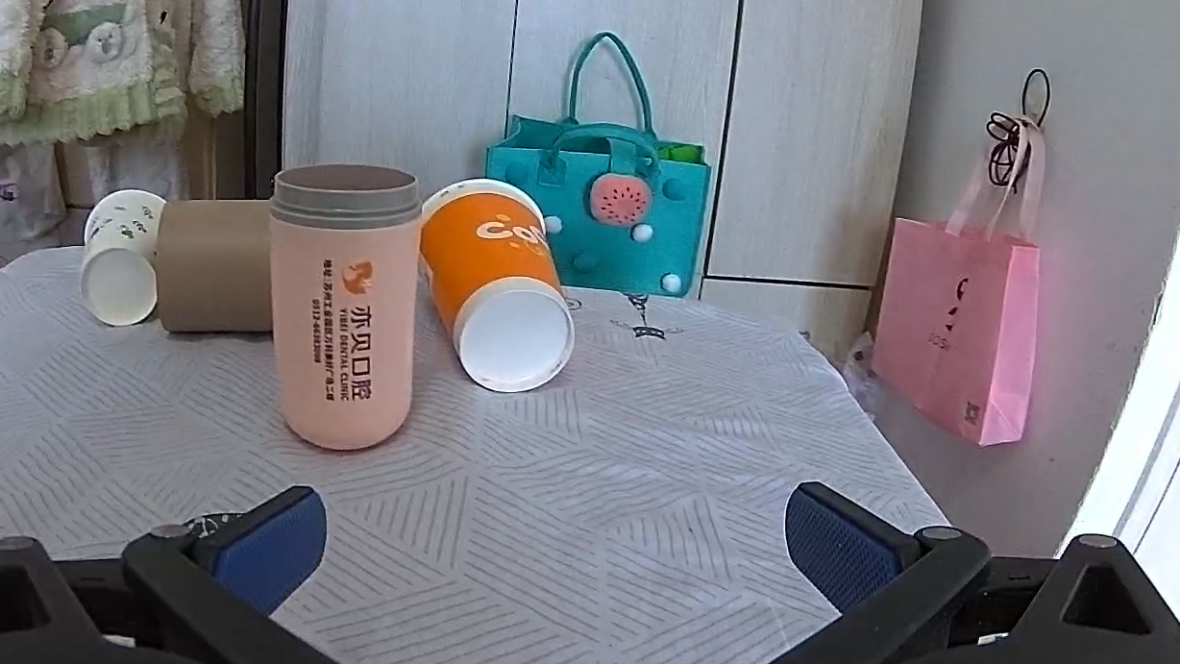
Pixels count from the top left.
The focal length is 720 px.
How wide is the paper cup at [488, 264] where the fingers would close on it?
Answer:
2.6 inches
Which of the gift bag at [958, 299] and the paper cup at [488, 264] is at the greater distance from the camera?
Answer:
The gift bag is more distant.
